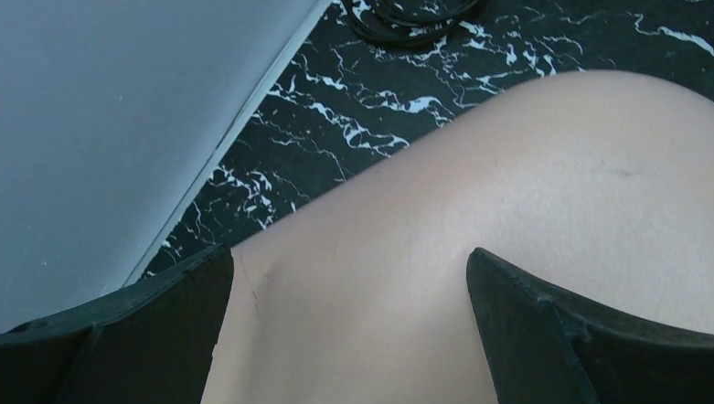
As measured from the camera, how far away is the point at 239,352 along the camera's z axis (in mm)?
182

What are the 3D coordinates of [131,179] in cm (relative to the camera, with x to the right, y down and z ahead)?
(-25.3, -2.5, 43.8)

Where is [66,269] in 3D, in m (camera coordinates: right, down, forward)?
(-0.324, 0.075, 0.432)

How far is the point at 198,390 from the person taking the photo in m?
0.118

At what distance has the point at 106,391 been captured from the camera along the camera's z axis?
2.92 inches

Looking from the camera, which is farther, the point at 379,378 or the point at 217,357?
the point at 217,357

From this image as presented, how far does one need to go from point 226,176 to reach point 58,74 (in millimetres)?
191

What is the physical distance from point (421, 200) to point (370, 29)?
0.353m

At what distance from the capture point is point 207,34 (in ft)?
1.381

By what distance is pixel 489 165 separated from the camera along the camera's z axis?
166 millimetres

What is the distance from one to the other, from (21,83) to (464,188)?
0.360 meters

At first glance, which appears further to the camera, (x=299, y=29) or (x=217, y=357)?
(x=299, y=29)

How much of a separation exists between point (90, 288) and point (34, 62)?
27.4 cm

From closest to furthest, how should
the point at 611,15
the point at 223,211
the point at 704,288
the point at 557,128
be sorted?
the point at 704,288 → the point at 557,128 → the point at 611,15 → the point at 223,211

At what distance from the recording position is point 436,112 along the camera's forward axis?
1.360ft

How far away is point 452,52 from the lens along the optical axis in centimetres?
42.5

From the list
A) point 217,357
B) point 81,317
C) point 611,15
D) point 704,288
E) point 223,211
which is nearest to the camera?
point 81,317

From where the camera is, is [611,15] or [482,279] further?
[611,15]

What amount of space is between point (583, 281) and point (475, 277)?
0.127ft

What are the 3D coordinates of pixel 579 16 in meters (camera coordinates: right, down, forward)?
(0.221, -0.184, 0.392)

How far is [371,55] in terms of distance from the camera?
0.454m

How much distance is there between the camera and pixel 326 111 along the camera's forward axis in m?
0.455

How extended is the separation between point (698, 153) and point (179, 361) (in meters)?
0.186
